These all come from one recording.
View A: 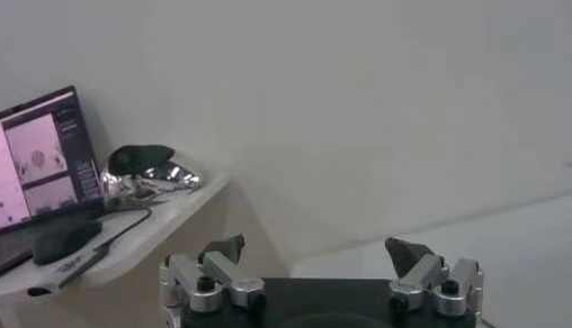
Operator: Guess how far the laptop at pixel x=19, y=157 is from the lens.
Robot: roughly 31.6 in
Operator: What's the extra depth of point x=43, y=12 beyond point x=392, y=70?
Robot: roughly 4.7 in
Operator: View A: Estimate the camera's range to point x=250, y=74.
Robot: roughly 26.6 in
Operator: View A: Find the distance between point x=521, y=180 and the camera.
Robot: roughly 24.2 in
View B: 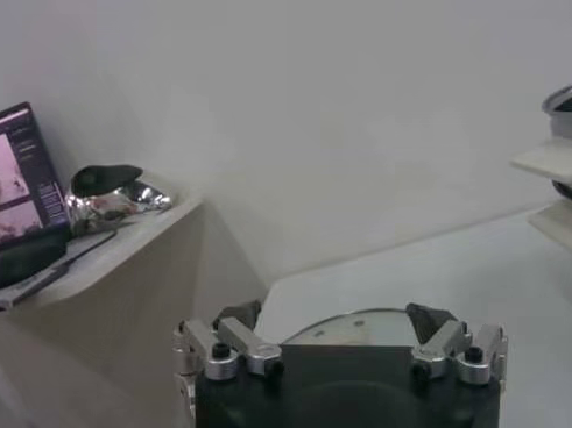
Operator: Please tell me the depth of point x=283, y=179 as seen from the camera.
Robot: roughly 27.8 in
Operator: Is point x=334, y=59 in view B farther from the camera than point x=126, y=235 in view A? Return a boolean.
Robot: true
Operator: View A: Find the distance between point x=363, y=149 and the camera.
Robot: roughly 26.2 in
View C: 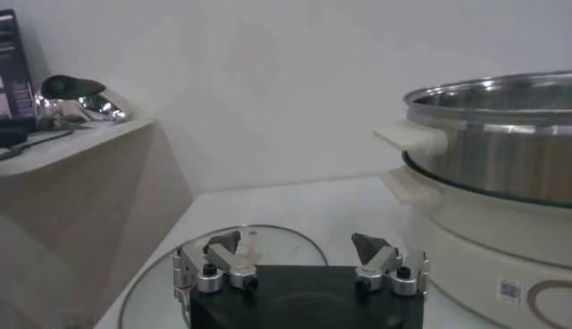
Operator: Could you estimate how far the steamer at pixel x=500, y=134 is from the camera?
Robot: roughly 9.0 in
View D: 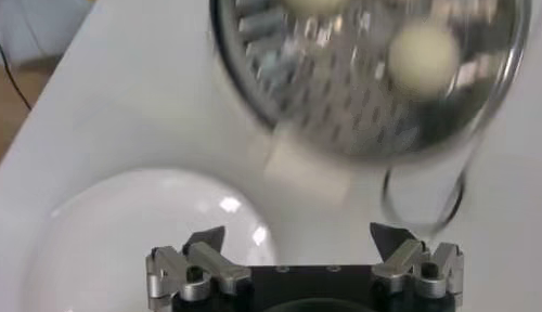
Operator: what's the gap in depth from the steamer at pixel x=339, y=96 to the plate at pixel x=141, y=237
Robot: roughly 3.8 in
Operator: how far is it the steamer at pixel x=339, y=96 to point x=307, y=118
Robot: roughly 1.7 in
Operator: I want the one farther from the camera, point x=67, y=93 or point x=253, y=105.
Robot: point x=67, y=93
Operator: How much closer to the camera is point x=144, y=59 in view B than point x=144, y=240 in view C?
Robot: 5.0 in
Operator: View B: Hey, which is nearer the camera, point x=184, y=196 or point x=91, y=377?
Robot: point x=184, y=196
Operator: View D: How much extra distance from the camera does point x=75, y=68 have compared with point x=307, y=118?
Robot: roughly 2.8 in
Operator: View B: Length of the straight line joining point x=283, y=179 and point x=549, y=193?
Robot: roughly 18.2 in
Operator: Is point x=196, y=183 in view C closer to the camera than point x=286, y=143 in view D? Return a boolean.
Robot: false
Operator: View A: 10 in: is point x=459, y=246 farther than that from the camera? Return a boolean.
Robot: true
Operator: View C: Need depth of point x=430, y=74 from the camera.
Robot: roughly 24.9 in
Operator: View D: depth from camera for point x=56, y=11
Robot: roughly 34.3 in
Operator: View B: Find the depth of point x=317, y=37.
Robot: roughly 24.4 in
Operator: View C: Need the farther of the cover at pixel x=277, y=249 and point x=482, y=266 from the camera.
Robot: the cover at pixel x=277, y=249
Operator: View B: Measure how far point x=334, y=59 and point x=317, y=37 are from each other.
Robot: roughly 1.7 in
